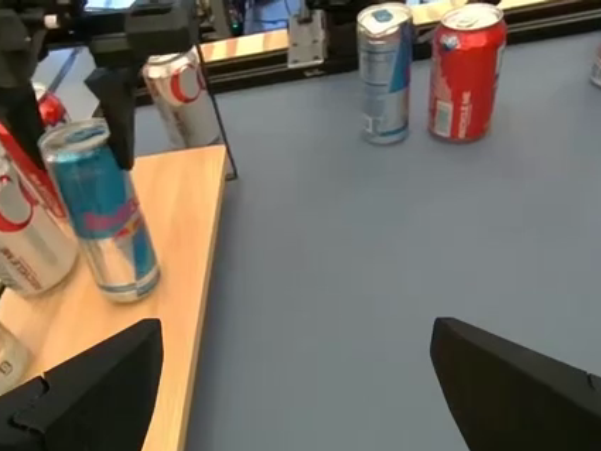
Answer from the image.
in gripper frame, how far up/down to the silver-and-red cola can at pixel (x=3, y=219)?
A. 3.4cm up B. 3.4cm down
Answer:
B
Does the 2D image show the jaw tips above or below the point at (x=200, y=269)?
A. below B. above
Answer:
A
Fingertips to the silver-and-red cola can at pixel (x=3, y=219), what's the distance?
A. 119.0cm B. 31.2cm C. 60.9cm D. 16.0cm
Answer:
B
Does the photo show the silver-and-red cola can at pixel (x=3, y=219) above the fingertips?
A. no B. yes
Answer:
B
